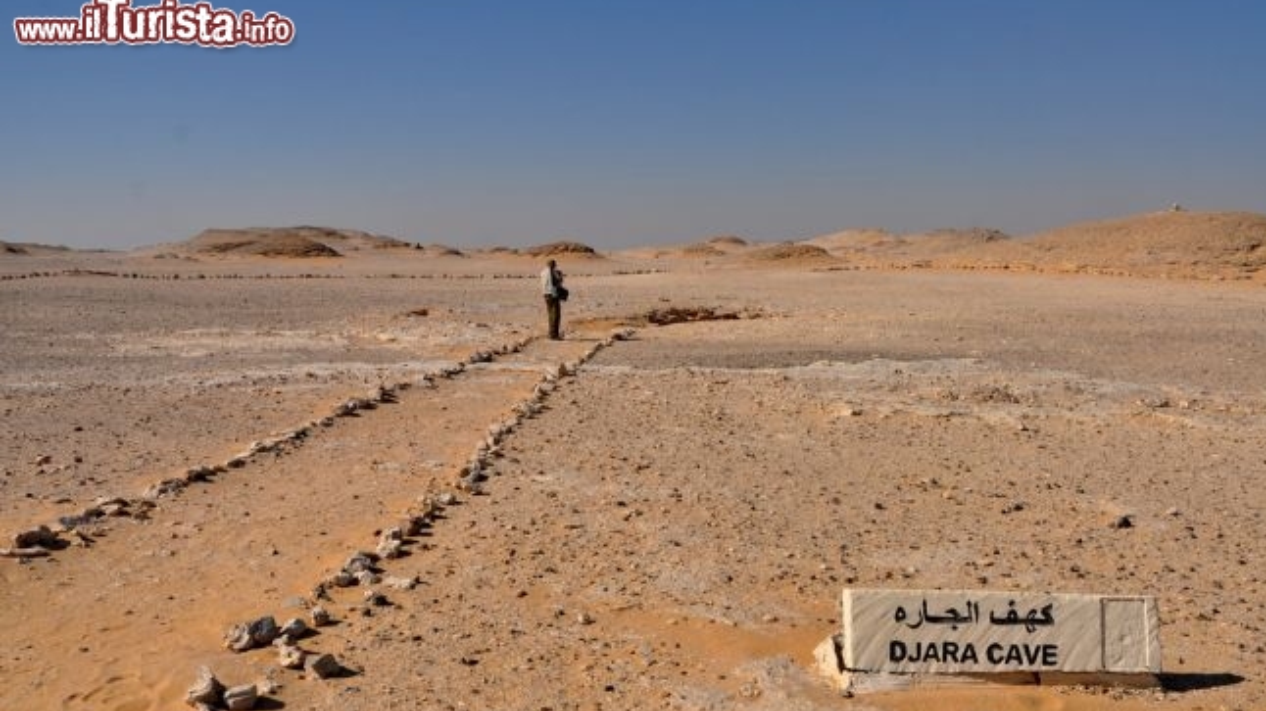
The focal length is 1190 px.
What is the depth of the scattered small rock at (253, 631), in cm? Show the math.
Edges: (226, 642), (280, 626)
True span ≈ 25.0 cm
Apparent span = √((280 - 226)² + (642 - 626)²) = 56 px
Depth = focal length × true span / apparent span = 1190 × 25.0 / 56 = 531.2 cm
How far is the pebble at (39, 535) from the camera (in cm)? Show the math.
Edges: (13, 539), (66, 541)
True span ≈ 30.4 cm
Apparent span = √((66 - 13)² + (541 - 539)²) = 53 px
Depth = focal length × true span / apparent span = 1190 × 30.4 / 53 = 682.6 cm
